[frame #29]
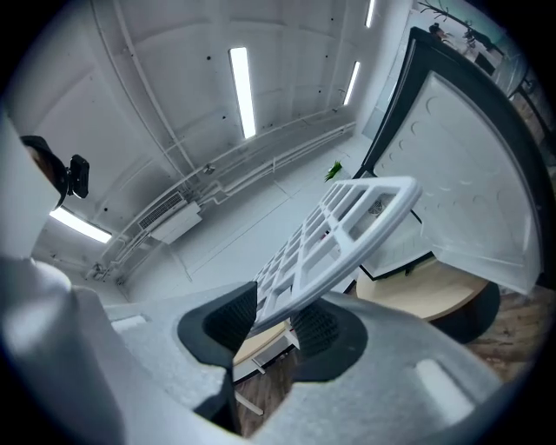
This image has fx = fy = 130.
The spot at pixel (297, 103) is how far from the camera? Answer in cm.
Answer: Estimated at 275 centimetres.
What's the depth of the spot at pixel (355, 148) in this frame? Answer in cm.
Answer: Roughly 365 centimetres.
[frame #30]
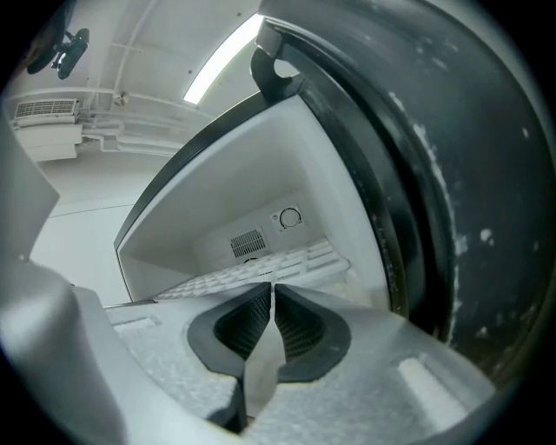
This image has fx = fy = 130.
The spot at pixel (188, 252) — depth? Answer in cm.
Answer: It's roughly 32 centimetres from the lens.
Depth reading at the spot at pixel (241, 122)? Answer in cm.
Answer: Maybe 8 centimetres.
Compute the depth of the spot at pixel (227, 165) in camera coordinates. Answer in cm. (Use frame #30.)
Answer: I'd say 10 centimetres.
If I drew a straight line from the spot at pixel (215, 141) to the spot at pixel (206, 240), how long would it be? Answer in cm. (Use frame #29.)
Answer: I get 194 centimetres.
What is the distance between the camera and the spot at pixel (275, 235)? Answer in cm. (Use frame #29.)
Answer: Close to 247 centimetres.
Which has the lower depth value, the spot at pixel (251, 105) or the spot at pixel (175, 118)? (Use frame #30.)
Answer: The spot at pixel (251, 105) is closest.
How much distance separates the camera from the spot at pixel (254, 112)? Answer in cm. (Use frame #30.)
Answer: I'd say 7 centimetres.
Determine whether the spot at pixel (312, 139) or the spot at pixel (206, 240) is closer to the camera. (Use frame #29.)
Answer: Should be the spot at pixel (206, 240).
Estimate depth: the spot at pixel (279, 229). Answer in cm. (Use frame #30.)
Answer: 29 centimetres or so.
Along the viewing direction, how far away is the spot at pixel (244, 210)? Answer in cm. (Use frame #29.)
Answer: Close to 263 centimetres.
